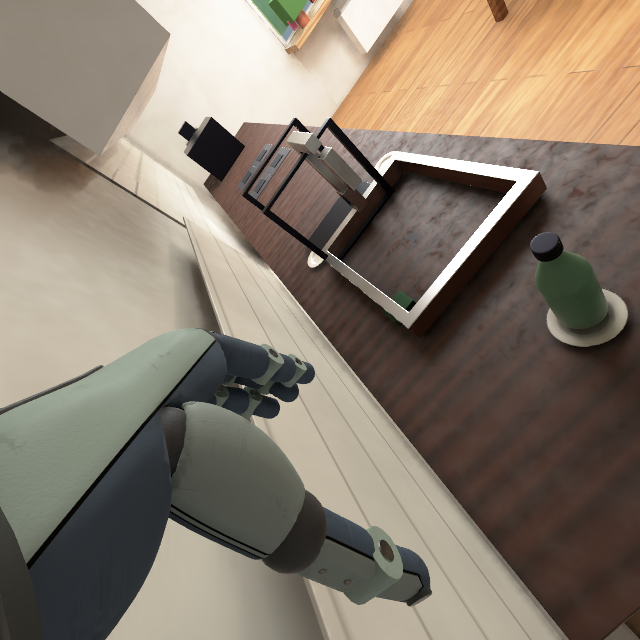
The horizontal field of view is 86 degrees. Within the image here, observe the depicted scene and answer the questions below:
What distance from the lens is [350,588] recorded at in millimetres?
90

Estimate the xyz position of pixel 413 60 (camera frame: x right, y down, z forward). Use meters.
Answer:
(0.909, -2.523, 3.316)

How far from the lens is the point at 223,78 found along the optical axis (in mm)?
3573

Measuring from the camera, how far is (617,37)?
5.972 ft

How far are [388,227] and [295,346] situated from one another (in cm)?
52.2

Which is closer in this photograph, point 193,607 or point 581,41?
point 193,607

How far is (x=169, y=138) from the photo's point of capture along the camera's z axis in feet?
11.915

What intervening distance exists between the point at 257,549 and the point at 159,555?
0.319 m

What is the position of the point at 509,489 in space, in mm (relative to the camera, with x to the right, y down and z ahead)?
(307, 275, 553)

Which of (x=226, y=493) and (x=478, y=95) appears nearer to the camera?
(x=226, y=493)

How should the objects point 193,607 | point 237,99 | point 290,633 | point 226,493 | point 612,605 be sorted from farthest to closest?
point 237,99 > point 612,605 > point 290,633 > point 193,607 > point 226,493

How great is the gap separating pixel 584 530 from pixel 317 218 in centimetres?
123.1

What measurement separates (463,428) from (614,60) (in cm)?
230.0

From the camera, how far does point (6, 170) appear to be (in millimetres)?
822

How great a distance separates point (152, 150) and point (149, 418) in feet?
14.294

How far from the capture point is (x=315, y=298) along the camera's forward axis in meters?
1.172

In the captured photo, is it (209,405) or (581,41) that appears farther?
(581,41)

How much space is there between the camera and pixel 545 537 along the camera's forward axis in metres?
0.498

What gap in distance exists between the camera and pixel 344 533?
0.089 metres

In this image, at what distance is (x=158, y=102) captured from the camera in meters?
3.454

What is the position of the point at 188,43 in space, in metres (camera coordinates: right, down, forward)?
(-1.285, -2.701, 3.332)

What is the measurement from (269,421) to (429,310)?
1.550 ft

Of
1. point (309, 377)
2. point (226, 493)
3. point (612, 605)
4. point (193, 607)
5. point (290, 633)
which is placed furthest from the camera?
point (612, 605)
